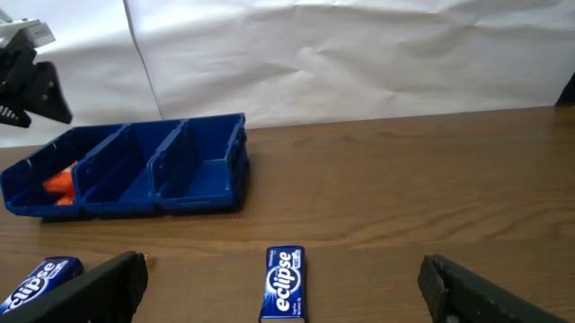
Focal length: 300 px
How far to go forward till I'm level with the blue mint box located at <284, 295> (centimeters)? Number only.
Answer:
9.6
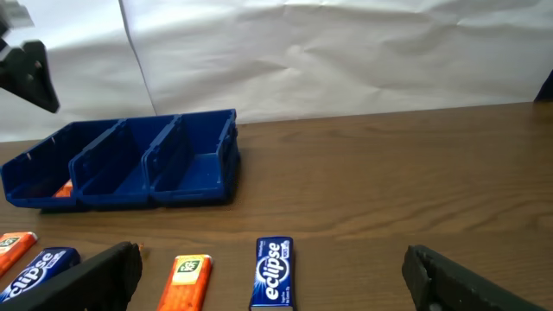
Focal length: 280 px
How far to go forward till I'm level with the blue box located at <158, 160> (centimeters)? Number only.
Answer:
26.7
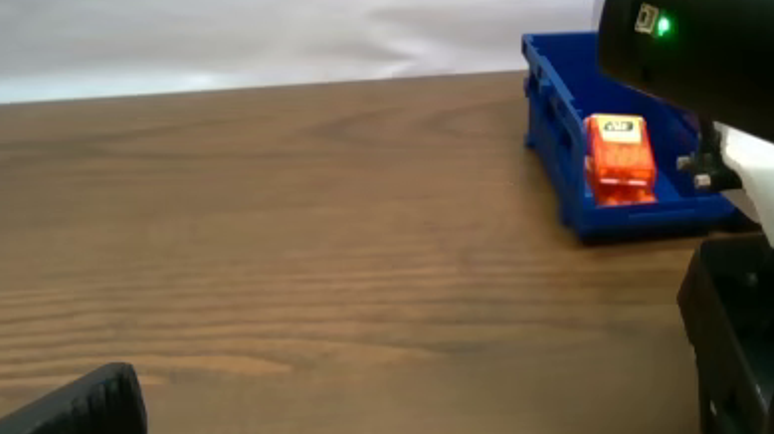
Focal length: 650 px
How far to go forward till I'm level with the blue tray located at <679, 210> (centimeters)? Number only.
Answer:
26.9
